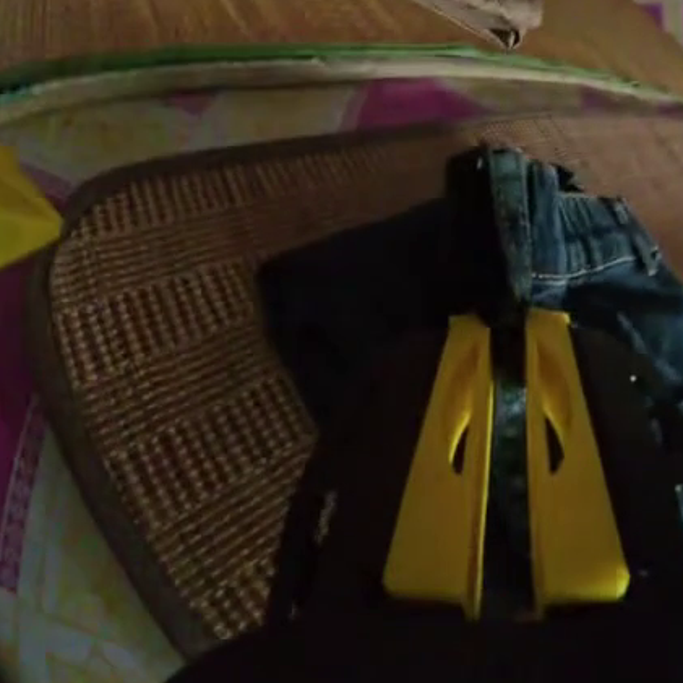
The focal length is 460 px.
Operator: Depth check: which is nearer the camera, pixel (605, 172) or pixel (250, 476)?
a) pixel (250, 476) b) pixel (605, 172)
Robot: a
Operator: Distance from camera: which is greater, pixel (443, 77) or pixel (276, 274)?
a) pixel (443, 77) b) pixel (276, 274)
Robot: a
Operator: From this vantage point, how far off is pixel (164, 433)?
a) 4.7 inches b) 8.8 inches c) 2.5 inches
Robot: b
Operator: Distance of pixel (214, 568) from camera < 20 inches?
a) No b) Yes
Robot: b
